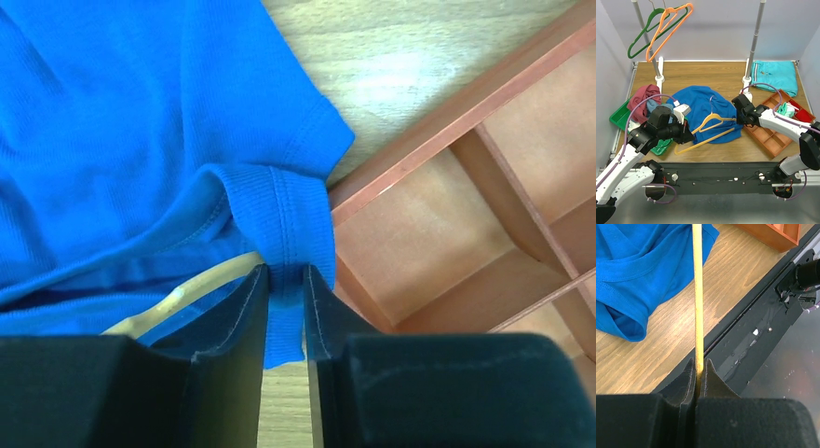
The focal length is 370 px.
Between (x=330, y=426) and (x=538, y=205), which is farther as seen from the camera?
(x=538, y=205)

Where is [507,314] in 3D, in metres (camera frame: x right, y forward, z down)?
(0.094, 0.164, 0.040)

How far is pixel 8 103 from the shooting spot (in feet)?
0.582

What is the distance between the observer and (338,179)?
0.195m

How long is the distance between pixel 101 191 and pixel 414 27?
0.588 feet

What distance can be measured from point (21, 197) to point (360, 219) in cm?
18.2

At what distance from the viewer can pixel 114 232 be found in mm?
198

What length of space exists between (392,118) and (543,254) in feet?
0.313

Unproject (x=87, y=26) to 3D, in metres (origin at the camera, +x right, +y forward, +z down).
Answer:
(-0.097, 0.165, -0.091)

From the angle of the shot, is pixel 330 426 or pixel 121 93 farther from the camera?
pixel 121 93

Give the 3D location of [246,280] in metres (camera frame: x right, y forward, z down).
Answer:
(-0.019, 0.125, 0.019)

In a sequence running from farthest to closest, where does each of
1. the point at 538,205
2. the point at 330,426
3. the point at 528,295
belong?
the point at 538,205 → the point at 528,295 → the point at 330,426

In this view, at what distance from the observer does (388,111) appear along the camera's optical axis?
0.608 feet

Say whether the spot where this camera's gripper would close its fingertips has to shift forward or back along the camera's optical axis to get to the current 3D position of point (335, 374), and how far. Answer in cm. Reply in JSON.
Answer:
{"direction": "back", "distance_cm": 10.8}

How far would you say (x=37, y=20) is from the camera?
0.528 feet

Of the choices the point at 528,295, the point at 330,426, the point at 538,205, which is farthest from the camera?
the point at 538,205

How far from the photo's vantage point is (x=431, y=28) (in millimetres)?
174

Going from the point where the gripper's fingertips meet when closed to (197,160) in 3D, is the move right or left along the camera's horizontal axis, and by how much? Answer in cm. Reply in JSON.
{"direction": "left", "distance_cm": 4.5}

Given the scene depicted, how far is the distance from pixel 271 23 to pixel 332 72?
37 mm

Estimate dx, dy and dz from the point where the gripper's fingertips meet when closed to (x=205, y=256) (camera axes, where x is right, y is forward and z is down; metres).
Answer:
(-0.045, 0.050, -0.003)

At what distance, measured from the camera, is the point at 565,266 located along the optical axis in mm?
154

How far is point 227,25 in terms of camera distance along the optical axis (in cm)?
16.2

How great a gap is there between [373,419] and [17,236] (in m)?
0.230

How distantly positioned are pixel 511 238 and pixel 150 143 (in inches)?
7.75

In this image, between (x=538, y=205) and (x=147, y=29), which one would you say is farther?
(x=538, y=205)

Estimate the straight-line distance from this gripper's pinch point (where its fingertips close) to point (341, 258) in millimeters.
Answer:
62

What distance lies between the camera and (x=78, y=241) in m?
0.201
